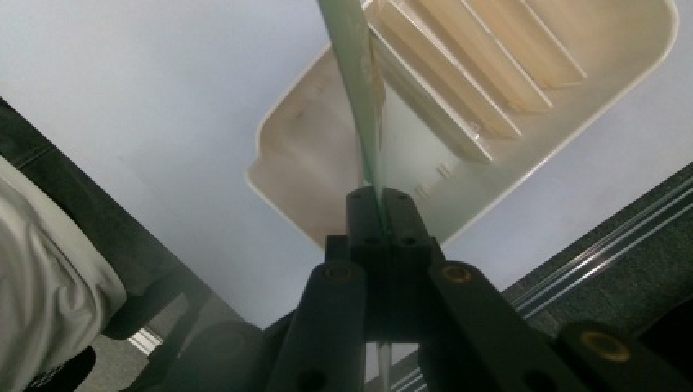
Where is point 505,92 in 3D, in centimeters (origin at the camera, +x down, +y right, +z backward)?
(-7.7, 11.8, -26.2)

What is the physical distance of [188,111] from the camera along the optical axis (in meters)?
0.302

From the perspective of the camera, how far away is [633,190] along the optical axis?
0.301 meters

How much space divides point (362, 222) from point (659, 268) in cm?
135.7

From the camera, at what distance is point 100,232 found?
1.511ft

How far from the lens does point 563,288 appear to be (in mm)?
1094

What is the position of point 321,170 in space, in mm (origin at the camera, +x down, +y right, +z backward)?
(-22, -21, -308)

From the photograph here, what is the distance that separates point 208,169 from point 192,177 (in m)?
0.018

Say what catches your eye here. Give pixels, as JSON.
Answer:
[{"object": "thin packet", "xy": [360, 106]}]

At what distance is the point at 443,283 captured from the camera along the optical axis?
7.1 cm

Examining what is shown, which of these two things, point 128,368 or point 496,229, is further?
point 128,368

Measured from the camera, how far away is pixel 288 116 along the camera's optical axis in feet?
0.942

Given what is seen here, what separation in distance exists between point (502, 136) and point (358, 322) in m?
0.238

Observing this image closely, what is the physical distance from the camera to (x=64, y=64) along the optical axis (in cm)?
29.6

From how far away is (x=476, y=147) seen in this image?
0.255 meters

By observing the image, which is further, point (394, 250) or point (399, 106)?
point (399, 106)

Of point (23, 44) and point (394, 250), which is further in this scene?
point (23, 44)

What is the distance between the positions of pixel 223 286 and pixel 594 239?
1102 mm
